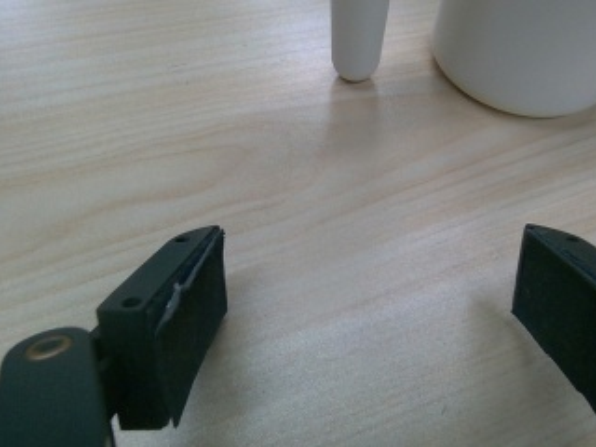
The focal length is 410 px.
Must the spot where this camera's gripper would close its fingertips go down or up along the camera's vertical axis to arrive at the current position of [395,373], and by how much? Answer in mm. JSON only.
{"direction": "down", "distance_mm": 30}

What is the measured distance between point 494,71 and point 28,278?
6.06 inches

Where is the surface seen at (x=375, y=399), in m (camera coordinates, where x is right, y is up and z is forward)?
(0.019, -0.042, 0.095)

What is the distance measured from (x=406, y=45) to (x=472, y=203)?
78 millimetres

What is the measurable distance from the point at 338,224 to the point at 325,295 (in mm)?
22

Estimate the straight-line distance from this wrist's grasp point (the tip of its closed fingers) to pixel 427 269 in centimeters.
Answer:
1.8

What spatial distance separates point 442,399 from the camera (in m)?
0.094

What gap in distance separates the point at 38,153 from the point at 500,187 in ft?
0.491

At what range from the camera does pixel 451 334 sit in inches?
4.02

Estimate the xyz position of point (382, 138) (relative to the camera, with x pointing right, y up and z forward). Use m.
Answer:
(0.029, 0.029, 0.137)

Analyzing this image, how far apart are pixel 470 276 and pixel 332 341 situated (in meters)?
0.043

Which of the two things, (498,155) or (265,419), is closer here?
(265,419)

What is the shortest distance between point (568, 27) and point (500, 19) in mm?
19

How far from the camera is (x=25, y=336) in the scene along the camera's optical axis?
10.7 cm

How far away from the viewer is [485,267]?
111mm

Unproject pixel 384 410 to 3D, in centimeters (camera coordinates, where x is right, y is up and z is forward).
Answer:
(2.1, -4.4, 9.4)

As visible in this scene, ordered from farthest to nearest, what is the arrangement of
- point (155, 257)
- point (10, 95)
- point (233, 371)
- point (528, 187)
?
point (10, 95), point (528, 187), point (233, 371), point (155, 257)

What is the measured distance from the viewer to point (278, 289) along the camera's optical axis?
0.110 m

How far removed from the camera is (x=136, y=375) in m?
0.064

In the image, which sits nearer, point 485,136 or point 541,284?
point 541,284

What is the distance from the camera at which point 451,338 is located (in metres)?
0.102

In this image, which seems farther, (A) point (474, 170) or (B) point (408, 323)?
(A) point (474, 170)

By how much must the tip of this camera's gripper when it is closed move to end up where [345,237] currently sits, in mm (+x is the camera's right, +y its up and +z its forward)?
(-5, 3, 5)

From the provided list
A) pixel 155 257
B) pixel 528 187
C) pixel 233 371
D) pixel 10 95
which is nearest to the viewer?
pixel 155 257

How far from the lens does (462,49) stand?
0.134 meters

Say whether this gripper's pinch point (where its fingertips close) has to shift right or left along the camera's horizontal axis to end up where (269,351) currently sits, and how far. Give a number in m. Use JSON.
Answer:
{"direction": "left", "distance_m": 0.026}

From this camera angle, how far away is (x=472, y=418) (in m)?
0.092
